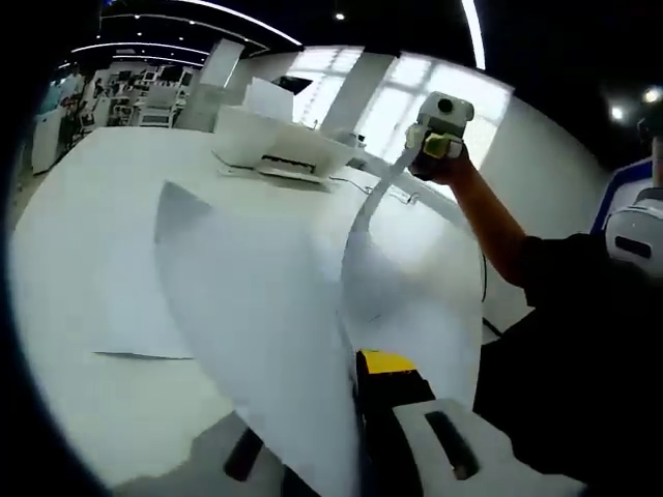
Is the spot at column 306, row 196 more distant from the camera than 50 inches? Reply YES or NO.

NO

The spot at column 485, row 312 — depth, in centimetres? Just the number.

217.6

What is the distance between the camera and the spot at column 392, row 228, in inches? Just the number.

24.2

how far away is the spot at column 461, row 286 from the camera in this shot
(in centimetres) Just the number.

47.5

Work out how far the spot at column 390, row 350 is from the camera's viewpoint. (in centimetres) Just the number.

20.6

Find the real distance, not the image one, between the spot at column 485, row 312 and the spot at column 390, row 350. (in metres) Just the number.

2.650

